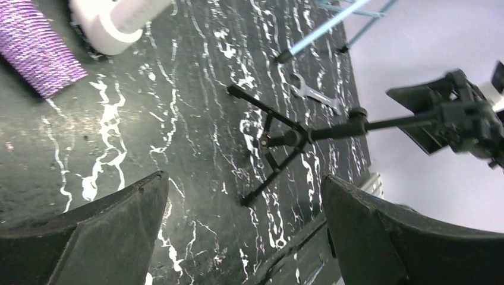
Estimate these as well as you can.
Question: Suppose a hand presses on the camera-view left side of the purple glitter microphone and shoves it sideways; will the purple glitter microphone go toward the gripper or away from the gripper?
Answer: Toward the gripper.

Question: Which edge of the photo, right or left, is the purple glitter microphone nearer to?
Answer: Left.

